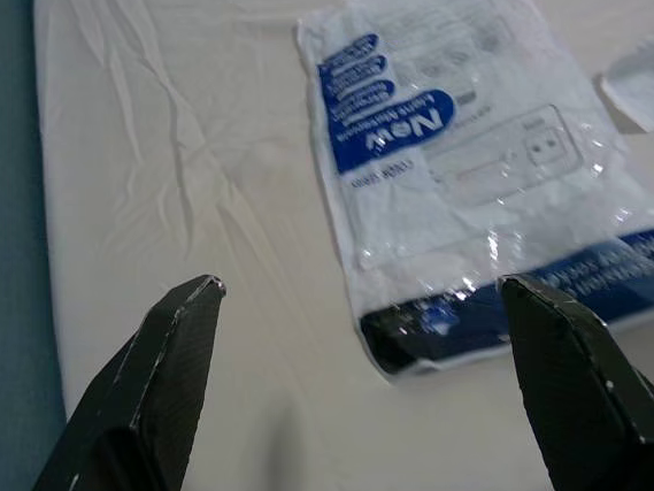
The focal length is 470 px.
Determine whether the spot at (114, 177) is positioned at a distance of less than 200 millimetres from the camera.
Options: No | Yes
No
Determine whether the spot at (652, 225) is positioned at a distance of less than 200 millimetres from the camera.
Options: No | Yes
No
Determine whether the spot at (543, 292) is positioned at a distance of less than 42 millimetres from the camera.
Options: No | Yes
No
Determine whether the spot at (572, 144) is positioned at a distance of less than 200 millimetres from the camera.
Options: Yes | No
No
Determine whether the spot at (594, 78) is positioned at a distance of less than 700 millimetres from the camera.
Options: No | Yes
Yes
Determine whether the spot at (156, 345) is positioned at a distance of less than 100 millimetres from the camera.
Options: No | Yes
Yes
